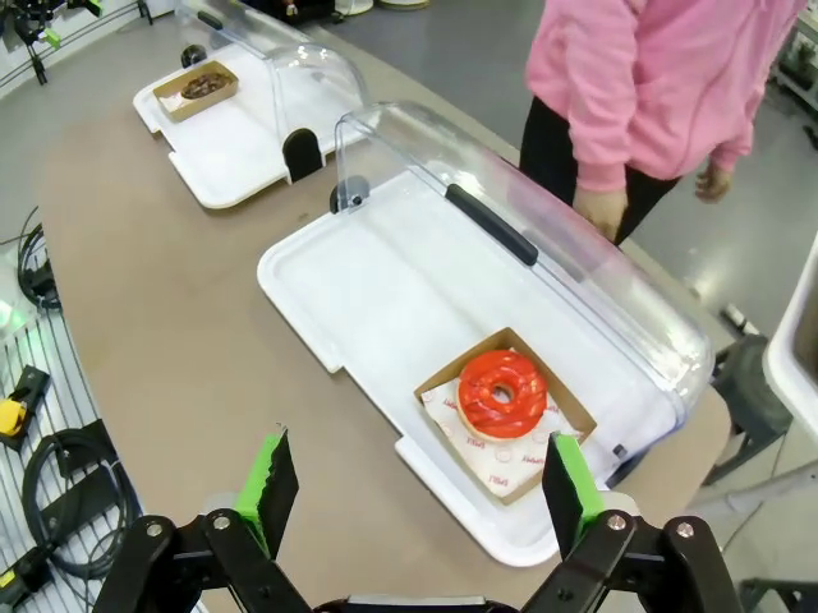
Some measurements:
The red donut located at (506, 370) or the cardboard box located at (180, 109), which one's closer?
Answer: red donut
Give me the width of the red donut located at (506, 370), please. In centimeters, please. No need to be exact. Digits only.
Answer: 9
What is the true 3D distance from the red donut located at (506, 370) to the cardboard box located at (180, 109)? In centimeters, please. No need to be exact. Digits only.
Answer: 69
